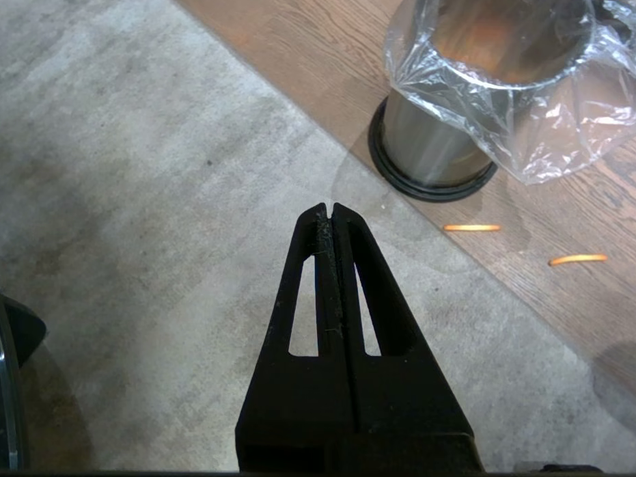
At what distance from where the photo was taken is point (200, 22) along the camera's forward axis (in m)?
0.900

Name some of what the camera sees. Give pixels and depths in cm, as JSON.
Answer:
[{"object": "trash bin", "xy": [435, 147], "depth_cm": 68.2}]

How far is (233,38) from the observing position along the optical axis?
2.921ft

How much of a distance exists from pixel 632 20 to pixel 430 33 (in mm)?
206

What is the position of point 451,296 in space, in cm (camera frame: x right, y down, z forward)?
(21.6, 9.6, 73.9)

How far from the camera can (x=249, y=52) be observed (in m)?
0.880

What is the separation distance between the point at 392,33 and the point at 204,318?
501 millimetres

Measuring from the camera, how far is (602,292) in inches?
29.39

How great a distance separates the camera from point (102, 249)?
2.467 ft

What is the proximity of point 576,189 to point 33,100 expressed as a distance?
103.2 centimetres

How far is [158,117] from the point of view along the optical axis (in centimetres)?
83.2

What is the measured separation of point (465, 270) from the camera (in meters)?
0.752

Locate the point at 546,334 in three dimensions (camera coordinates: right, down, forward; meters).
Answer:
(0.362, 0.154, 0.723)

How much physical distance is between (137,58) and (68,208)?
33.6 centimetres

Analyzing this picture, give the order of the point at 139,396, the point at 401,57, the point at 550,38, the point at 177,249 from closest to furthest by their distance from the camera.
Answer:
the point at 401,57 → the point at 550,38 → the point at 139,396 → the point at 177,249

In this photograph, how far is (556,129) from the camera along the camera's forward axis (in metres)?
0.514

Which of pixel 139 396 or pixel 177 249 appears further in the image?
pixel 177 249

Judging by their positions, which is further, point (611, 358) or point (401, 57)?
point (611, 358)
